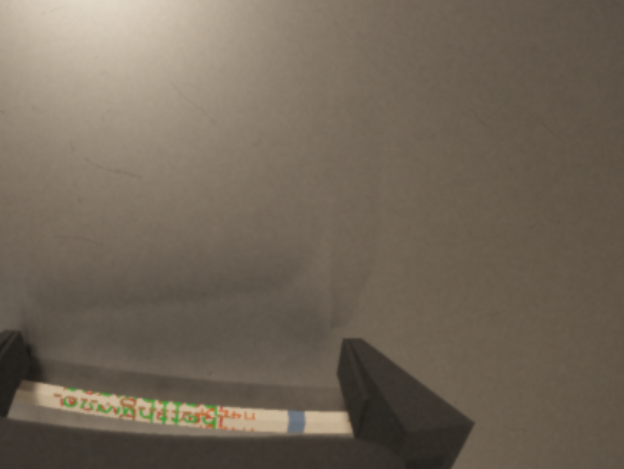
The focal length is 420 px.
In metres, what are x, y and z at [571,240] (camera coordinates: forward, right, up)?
(0.144, 0.103, -0.001)

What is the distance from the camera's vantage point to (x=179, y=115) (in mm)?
105

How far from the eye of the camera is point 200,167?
0.107 metres

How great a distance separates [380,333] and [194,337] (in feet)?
0.181

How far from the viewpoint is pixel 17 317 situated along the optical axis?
0.313ft

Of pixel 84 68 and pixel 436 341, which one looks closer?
pixel 84 68

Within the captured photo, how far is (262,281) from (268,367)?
26 millimetres

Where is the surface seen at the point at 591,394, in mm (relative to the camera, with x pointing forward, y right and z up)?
(156, 134, -71)

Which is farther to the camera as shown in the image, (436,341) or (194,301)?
(436,341)

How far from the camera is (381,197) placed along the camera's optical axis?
0.121m

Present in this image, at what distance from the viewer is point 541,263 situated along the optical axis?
0.140m

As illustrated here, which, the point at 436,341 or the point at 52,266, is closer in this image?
the point at 52,266

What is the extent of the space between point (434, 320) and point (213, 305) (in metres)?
0.070

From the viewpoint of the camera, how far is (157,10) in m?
0.102

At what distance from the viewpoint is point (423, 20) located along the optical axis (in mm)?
123

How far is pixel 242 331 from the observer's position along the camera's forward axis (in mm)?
113

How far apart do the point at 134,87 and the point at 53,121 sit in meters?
0.025

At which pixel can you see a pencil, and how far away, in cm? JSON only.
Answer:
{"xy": [181, 412], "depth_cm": 10.3}
